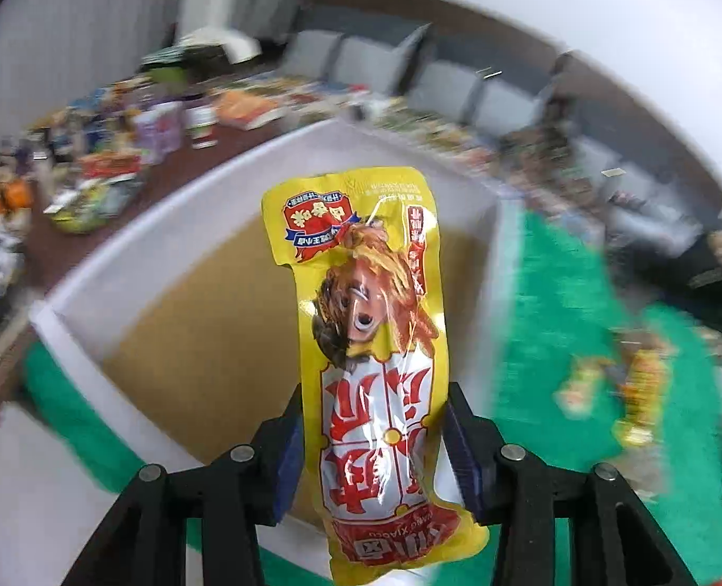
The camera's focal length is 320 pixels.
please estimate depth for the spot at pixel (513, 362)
35.6 cm

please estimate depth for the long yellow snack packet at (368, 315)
9.4 cm

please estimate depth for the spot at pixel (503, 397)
32.0 cm

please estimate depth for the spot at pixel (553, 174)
99.6 cm

